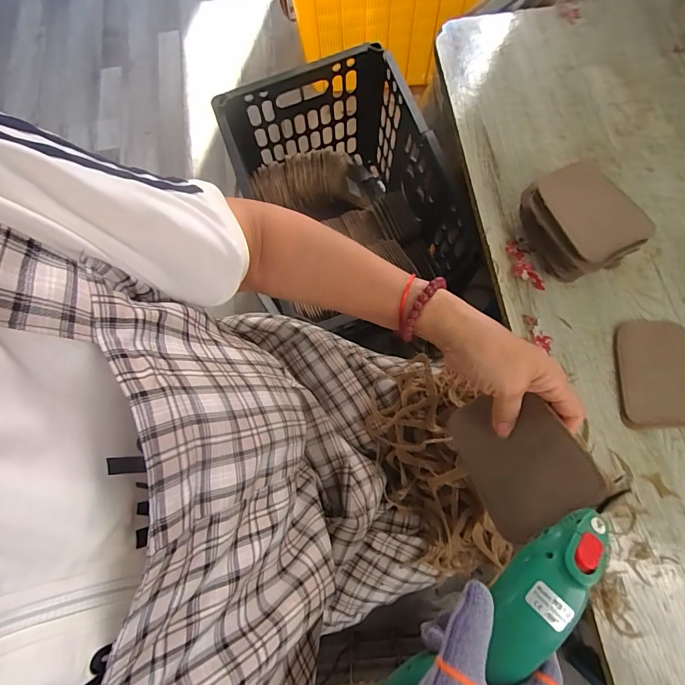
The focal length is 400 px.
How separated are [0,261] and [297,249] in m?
0.211

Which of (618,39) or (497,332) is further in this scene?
(618,39)

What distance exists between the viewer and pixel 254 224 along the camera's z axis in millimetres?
330

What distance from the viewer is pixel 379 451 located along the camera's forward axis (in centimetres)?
46.7

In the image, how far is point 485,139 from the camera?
561mm

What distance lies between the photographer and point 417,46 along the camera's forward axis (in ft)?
4.039

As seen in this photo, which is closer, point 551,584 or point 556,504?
point 551,584

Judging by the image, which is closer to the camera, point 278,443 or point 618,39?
point 278,443

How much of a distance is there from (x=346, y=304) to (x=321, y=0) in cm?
113.4

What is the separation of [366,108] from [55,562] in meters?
0.919

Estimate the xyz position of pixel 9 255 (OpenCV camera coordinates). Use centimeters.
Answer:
(-12.9, -3.4, 15.2)

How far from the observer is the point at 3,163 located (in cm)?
15.2

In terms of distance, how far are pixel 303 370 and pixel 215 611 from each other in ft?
0.925

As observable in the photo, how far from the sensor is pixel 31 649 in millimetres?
146

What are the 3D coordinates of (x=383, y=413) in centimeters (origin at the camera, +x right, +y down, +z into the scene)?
(4.6, 8.1, 44.8)

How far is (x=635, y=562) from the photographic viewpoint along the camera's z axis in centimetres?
39.8

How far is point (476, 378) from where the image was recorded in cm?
30.8

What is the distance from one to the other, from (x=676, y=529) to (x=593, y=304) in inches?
9.94

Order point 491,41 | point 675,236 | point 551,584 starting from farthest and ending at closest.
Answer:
point 491,41 > point 675,236 > point 551,584

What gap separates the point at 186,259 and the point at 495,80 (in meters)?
0.578

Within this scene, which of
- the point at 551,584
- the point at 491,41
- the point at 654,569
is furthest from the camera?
the point at 491,41

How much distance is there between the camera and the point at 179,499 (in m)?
0.177

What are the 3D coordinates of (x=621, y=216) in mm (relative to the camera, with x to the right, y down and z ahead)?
(302, -136, 440)
